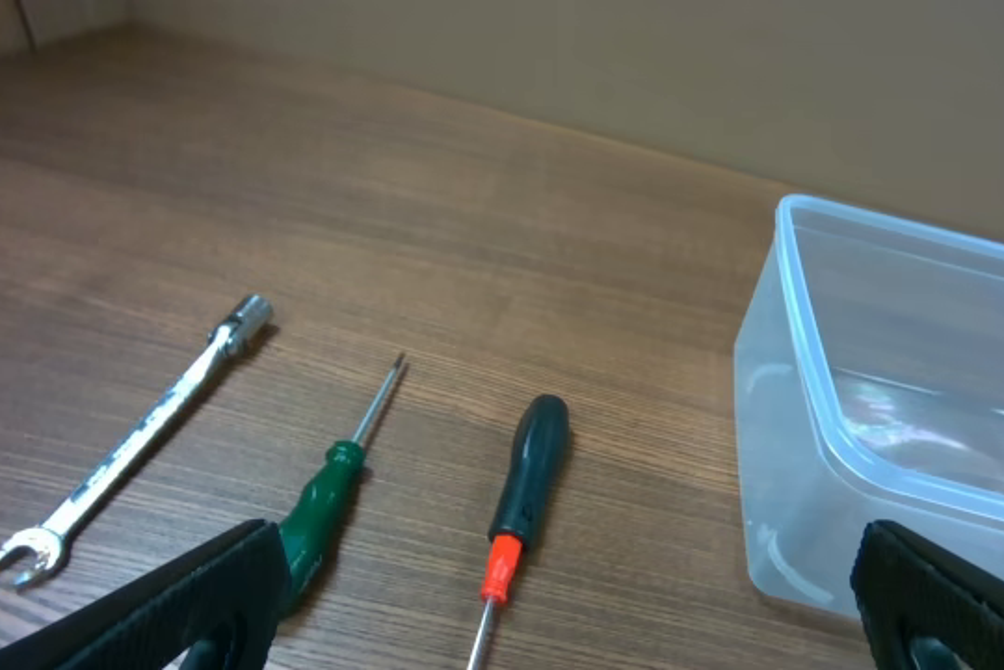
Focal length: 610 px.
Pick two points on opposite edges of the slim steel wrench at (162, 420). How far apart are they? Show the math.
True span: about 13.5 cm
Endpoints: (33, 554), (271, 310)
Span in the image = sqrt((271 - 33)^2 + (554 - 310)^2) = 341 px
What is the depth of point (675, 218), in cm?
47.9
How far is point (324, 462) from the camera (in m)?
0.254
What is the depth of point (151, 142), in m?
0.424
